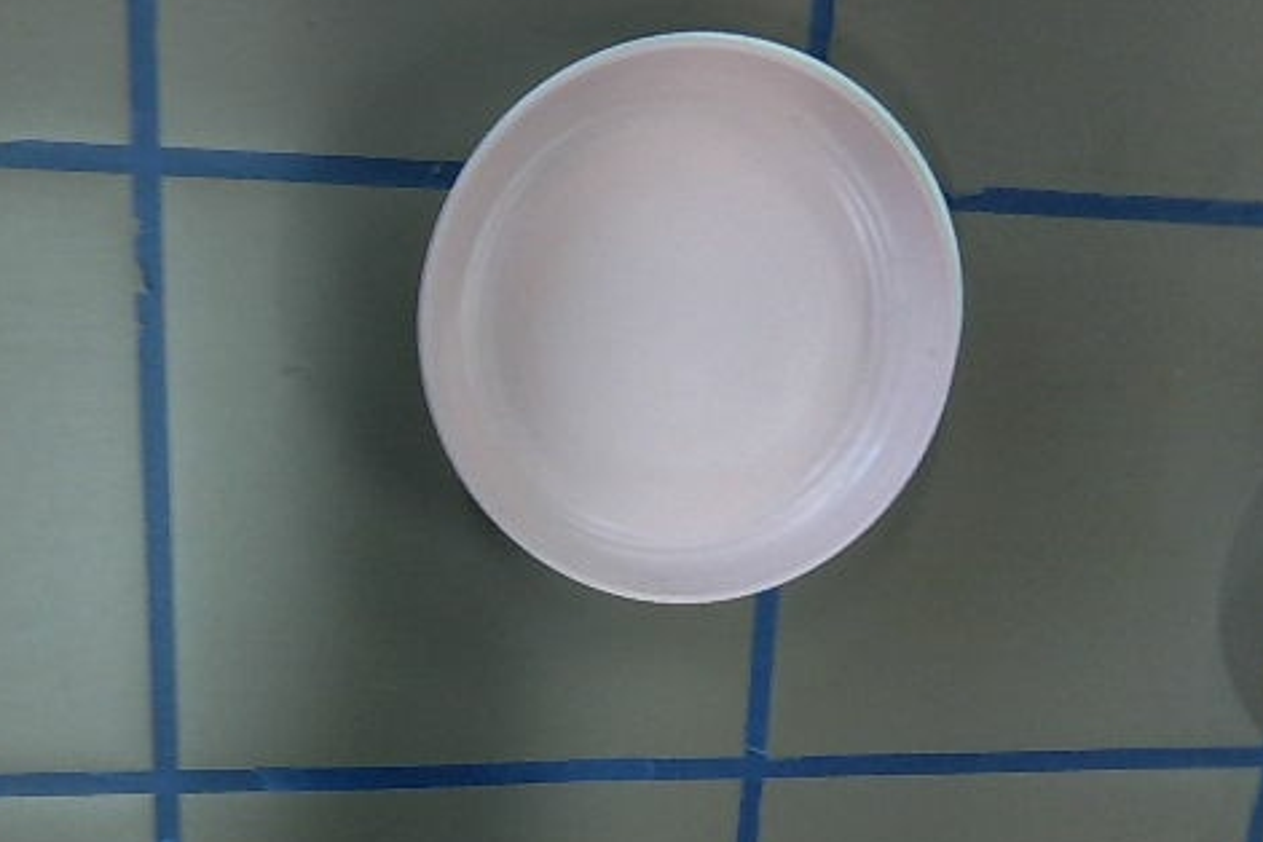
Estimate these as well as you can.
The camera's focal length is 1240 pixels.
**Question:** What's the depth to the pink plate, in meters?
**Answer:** 0.476 m

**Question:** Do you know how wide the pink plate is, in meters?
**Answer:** 0.201 m

